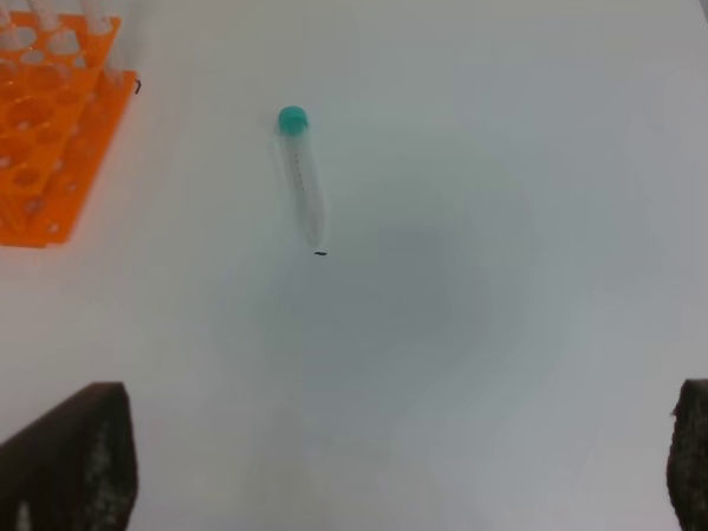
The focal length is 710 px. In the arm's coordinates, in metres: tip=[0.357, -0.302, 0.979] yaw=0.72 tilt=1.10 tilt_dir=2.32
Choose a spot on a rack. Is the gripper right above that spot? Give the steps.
Rack: pixel (47, 141)
Going straight down, the gripper lands: below the image
Error right in the image ≈ -0.227 m
Error up in the image ≈ 0.305 m
Image right, in the arm's axes = (cos(yaw), sin(yaw)) = (cos(0.72), sin(0.72)) = (0.752, 0.659)
Image up, in the arm's axes = (-sin(yaw), cos(yaw)) = (-0.659, 0.752)
Move = error right × image right + error up × image up = -0.227 × (0.752, 0.659) + 0.305 × (-0.659, 0.752) = (-0.372, 0.080) m
New position = tip + move = (0.357, -0.302) + (-0.372, 0.080) = (-0.015, -0.222) m
Length of the move = √((-0.372)² + 0.080²) = 0.381 m
Lined up (within 0.02 m)? 0.381 ≥ 0.02, so no
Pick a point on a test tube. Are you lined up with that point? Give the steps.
Test tube: pixel (304, 176)
Going straight down, the gripper lands: below the image
Error right in the image ≈ -0.070 m
Error up in the image ≈ 0.326 m
Image right, in the arm's axes = (cos(yaw), sin(yaw)) = (cos(0.72), sin(0.72)) = (0.752, 0.659)
Image up, in the arm's axes = (-sin(yaw), cos(yaw)) = (-0.659, 0.752)
Move = error right × image right + error up × image up = -0.070 × (0.752, 0.659) + 0.326 × (-0.659, 0.752) = (-0.267, 0.199) m
New position = tip + move = (0.357, -0.302) + (-0.267, 0.199) = (0.090, -0.103) m
Length of the move = √((-0.267)² + 0.199²) = 0.333 m
Lined up (within 0.02 m)? 0.333 ≥ 0.02, so no
